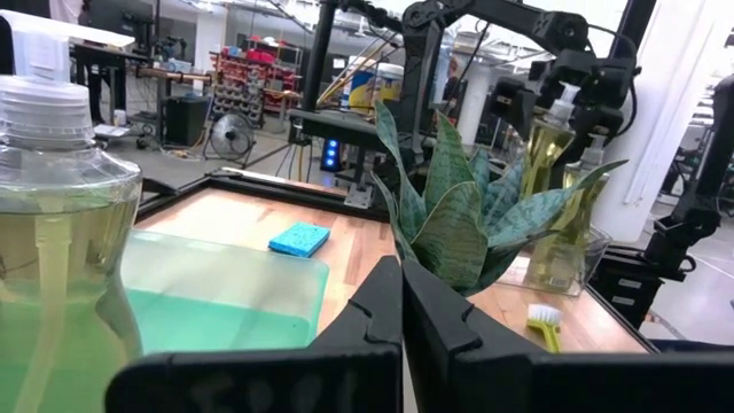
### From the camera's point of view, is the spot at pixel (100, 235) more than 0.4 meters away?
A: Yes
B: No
B

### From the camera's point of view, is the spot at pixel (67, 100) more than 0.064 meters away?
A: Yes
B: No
A

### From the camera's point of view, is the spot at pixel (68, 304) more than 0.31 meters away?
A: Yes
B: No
B

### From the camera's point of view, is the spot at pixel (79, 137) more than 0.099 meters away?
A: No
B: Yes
B

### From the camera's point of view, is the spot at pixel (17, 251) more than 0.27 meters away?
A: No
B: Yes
A

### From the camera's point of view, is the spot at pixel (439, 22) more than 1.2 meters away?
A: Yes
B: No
B

